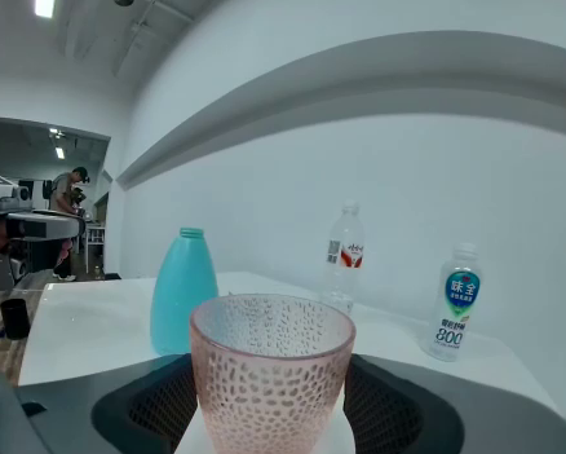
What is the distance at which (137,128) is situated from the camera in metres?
1.602

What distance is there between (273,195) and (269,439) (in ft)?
2.320

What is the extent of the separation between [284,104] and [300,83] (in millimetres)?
120

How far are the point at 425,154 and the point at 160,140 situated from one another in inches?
54.97

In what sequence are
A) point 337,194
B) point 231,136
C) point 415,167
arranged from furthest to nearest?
point 231,136
point 337,194
point 415,167

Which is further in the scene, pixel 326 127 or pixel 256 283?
pixel 326 127

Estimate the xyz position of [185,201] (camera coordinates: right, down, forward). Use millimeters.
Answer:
(-587, -170, 1110)

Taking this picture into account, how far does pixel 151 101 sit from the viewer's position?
4.725 ft

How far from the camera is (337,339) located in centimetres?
8.5

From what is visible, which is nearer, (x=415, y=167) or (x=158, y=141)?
(x=415, y=167)

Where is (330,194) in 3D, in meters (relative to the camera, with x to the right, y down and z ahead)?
(0.145, -0.101, 0.598)

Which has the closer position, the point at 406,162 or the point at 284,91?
the point at 406,162

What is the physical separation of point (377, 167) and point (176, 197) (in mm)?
1165

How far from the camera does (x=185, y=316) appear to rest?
0.546 feet

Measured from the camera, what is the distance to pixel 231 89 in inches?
28.00

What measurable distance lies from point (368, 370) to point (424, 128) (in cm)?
62.7

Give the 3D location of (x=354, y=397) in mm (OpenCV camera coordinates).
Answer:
(32, 71, 61)

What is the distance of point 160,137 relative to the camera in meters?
1.108

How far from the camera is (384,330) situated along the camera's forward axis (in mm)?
309

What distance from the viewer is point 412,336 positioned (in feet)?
0.940

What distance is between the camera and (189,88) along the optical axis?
0.975 metres

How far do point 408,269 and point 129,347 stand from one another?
576 millimetres

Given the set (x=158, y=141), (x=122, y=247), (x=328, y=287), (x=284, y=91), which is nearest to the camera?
(x=328, y=287)
